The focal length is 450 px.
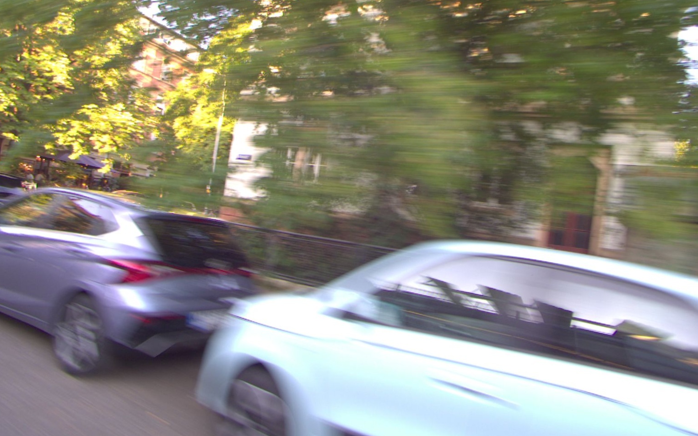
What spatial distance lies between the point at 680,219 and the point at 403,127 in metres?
2.47

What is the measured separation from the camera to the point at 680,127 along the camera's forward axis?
3.89 meters

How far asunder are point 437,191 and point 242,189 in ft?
4.44

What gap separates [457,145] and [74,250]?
3.16 meters

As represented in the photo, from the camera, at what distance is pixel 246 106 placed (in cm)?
323

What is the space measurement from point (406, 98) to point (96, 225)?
2.84m

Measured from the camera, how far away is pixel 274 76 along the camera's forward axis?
133 inches

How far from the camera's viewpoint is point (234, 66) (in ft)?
10.6

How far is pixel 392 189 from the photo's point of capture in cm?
321

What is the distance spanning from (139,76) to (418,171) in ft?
18.5

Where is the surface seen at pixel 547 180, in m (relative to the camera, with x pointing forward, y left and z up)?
(7.45, -3.28, 0.59)

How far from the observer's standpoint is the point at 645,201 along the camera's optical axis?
3.66 meters

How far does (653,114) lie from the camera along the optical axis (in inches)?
158

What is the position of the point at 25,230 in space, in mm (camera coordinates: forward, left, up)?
(4519, 3225, -120)

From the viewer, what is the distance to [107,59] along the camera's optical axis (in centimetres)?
549

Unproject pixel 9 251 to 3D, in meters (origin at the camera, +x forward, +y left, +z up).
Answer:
(4.27, 3.19, -0.30)

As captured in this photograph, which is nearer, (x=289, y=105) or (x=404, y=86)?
(x=404, y=86)

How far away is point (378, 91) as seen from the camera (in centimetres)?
355

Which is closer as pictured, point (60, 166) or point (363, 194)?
point (363, 194)

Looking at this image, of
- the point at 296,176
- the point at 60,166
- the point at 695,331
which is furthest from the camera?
the point at 60,166

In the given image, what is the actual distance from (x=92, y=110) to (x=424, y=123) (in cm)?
393

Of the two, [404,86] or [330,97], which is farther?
[330,97]

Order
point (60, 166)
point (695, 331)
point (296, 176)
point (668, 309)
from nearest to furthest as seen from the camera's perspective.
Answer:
point (668, 309)
point (695, 331)
point (296, 176)
point (60, 166)
